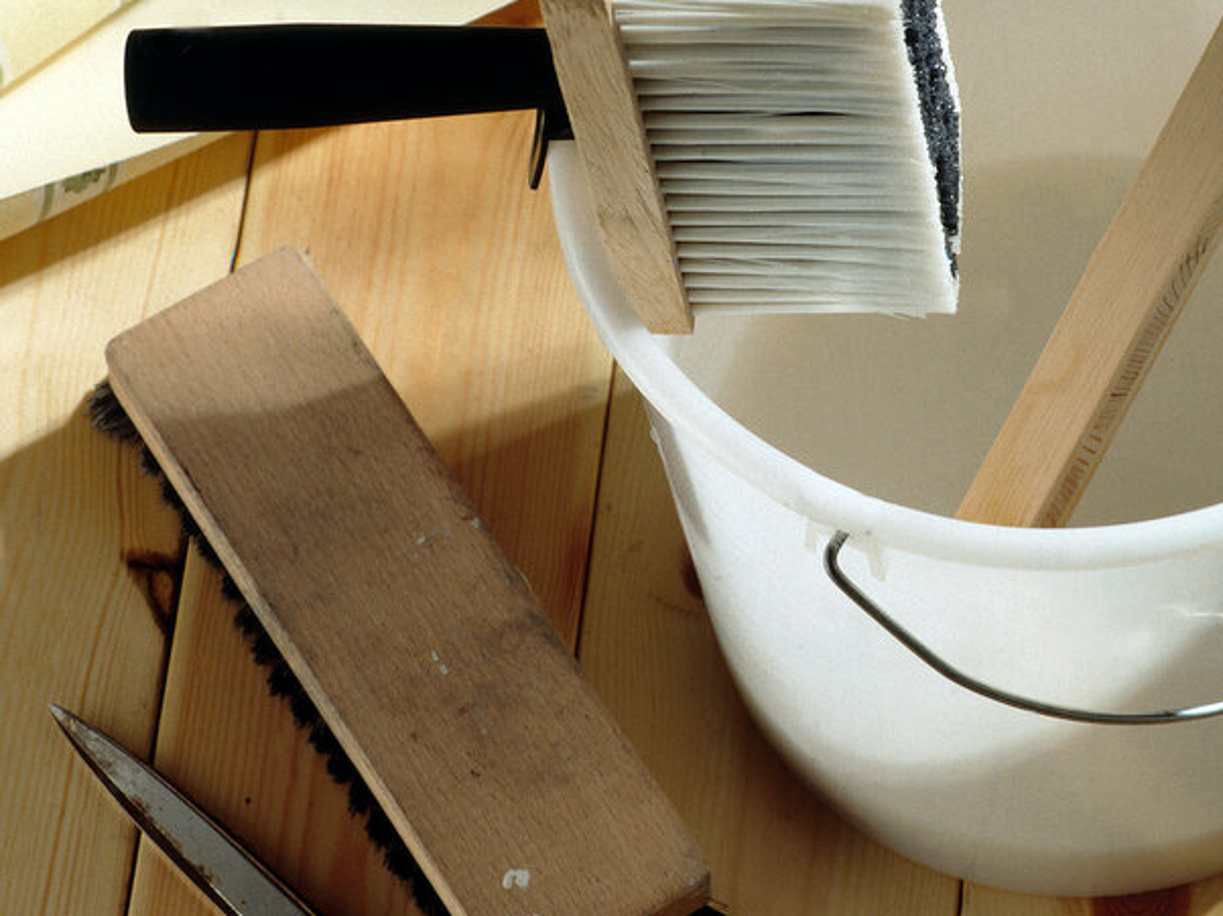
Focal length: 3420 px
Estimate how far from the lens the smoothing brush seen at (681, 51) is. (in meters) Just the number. 0.772
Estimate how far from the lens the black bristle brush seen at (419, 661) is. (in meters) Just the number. 1.006
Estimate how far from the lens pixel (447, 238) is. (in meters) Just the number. 1.140
